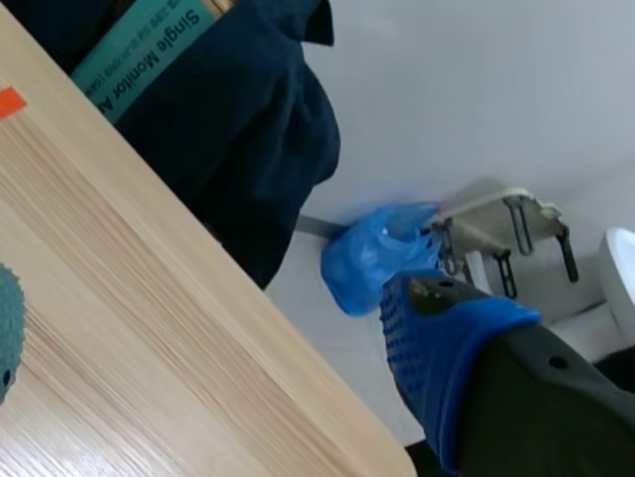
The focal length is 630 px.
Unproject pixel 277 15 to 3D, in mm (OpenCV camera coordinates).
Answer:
(-40, -214, 610)

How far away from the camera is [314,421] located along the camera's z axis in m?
0.571

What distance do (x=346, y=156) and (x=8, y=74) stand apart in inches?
50.69

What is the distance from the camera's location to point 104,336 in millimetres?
444

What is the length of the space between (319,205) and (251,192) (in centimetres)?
128.1

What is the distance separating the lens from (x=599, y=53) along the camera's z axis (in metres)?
1.638

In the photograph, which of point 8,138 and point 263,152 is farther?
point 263,152

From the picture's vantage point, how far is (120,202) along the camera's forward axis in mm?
518

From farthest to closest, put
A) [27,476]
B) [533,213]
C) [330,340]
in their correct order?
1. [533,213]
2. [330,340]
3. [27,476]

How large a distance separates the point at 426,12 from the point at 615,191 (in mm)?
1384

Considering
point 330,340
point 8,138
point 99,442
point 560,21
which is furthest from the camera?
point 330,340

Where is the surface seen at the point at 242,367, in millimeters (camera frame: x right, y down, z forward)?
(-66, 112, 535)

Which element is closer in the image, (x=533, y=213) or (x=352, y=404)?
(x=352, y=404)

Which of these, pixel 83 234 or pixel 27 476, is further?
pixel 83 234

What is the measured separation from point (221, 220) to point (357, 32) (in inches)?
30.65

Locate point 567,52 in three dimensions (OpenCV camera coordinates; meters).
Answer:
(0.600, -0.450, 1.591)

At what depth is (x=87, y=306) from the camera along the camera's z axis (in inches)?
17.49

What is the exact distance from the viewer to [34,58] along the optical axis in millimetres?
521

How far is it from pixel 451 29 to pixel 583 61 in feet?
1.471

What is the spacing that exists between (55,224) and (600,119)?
1.840 m

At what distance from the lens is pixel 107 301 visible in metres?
0.461

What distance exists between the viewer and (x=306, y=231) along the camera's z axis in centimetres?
205.8

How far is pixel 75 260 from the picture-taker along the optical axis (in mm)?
457
